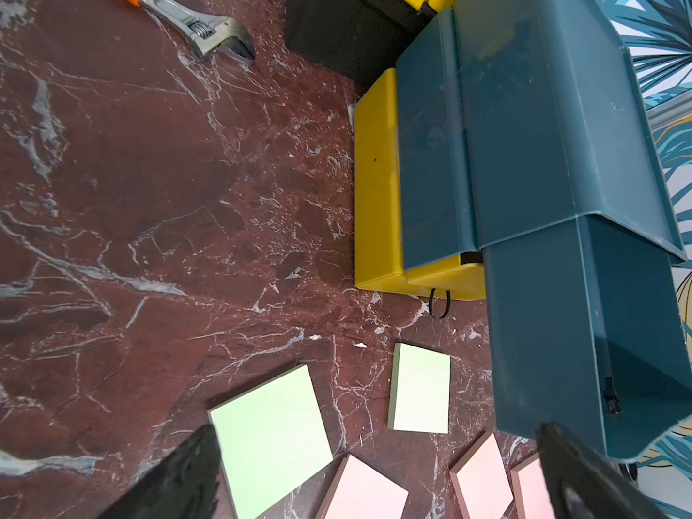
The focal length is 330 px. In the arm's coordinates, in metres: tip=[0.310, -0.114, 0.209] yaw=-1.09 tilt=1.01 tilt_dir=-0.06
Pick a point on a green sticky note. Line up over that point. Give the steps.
Green sticky note: at (269, 425)
Going straight down, the gripper lands at: (210, 400)
Error right in the image ≈ 0.041 m
Error up in the image ≈ -0.017 m
Image right, in the arm's axes = (cos(yaw), sin(yaw)) = (cos(-1.09), sin(-1.09)) = (0.462, -0.887)
Image up, in the arm's axes = (-sin(yaw), cos(yaw)) = (0.887, 0.462)
Move = error right · image right + error up · image up = 0.041 · (0.462, -0.887) + (-0.017) · (0.887, 0.462) = (0.004, -0.044) m
Target = tip + move = (0.310, -0.114) + (0.004, -0.044) = (0.314, -0.158) m
Distance to move = √(0.004² + (-0.044)²) = 0.044 m
Lined up before moving (within 0.02 m)? 0.044 ≥ 0.02, so no
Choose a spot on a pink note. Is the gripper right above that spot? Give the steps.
Pink note: at (478, 474)
Going straight down, the gripper lands at: (210, 400)
Error right in the image ≈ 0.289 m
Error up in the image ≈ -0.083 m
Image right, in the arm's axes = (cos(yaw), sin(yaw)) = (cos(-1.09), sin(-1.09)) = (0.462, -0.887)
Image up, in the arm's axes = (-sin(yaw), cos(yaw)) = (0.887, 0.462)
Move = error right · image right + error up · image up = 0.289 · (0.462, -0.887) + (-0.083) · (0.887, 0.462) = (0.060, -0.295) m
Target = tip + move = (0.310, -0.114) + (0.060, -0.295) = (0.370, -0.409) m
Distance to move = √(0.060² + (-0.295)²) = 0.301 m
Lined up (within 0.02 m)? 0.301 ≥ 0.02, so no
